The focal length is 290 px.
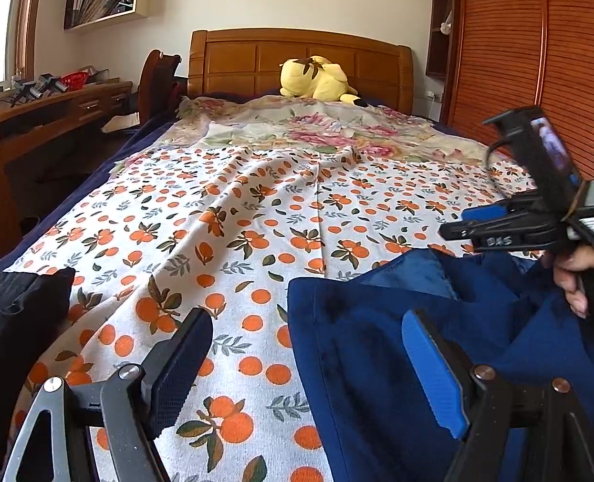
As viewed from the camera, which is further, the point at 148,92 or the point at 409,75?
the point at 409,75

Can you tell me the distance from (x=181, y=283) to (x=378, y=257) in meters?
0.23

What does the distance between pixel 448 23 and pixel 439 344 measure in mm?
1992

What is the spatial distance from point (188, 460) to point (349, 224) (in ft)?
1.18

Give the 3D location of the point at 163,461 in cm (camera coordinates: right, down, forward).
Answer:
(-8.5, 13.8, 13.2)

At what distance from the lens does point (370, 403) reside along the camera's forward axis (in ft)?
0.53

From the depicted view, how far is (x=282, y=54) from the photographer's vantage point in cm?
145.9

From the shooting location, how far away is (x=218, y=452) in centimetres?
14.7

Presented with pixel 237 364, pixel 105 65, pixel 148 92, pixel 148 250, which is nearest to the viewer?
pixel 237 364

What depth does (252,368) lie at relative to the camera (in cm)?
21.5

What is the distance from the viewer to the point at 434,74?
1.56 m

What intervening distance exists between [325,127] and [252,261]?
0.91 metres

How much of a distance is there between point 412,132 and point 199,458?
1.32 meters

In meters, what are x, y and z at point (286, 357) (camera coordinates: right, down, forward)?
(-0.009, 0.094, 0.225)

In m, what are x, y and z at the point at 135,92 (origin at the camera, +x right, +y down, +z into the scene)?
(-0.968, -0.874, 1.397)

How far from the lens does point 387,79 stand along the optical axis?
5.157ft

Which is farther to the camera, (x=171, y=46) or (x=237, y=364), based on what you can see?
(x=171, y=46)

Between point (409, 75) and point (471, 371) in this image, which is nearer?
point (471, 371)

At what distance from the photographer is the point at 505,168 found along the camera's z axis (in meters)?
0.72

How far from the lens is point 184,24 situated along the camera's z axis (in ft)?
4.44

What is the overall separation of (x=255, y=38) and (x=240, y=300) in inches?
66.34

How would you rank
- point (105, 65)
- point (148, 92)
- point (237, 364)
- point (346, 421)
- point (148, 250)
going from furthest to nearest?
point (105, 65), point (148, 92), point (148, 250), point (237, 364), point (346, 421)

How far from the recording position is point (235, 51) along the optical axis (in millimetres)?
1423
